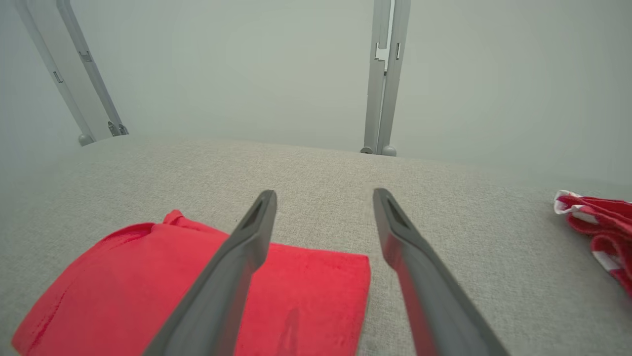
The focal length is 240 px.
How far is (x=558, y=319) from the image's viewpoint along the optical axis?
0.17 metres

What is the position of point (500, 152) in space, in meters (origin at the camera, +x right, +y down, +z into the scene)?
(0.403, -0.053, 0.516)

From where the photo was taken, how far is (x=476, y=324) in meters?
0.05

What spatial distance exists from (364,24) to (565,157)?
0.49m

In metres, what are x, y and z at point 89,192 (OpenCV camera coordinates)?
(-0.313, 0.021, 0.326)

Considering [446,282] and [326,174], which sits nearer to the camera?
[446,282]

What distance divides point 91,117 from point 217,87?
567mm

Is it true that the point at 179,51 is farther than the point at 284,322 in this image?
Yes

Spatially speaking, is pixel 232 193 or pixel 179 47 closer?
pixel 232 193

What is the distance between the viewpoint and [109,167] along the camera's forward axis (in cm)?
38.2

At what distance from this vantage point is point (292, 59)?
22.29 inches

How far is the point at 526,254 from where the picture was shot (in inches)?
8.55

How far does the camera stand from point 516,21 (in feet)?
1.28

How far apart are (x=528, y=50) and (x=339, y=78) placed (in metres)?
0.35

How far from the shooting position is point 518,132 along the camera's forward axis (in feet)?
1.57

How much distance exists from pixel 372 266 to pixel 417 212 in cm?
9.1

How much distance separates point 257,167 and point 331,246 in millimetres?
181

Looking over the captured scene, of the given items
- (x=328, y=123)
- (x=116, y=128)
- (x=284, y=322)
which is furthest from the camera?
(x=116, y=128)

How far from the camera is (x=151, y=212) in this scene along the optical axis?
0.28 m

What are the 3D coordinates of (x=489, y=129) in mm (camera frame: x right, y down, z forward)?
(365, -99, 500)

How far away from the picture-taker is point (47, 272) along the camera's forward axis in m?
0.22

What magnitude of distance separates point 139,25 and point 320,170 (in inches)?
27.91

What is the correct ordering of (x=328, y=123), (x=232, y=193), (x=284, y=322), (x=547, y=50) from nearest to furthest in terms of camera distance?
(x=284, y=322), (x=232, y=193), (x=547, y=50), (x=328, y=123)
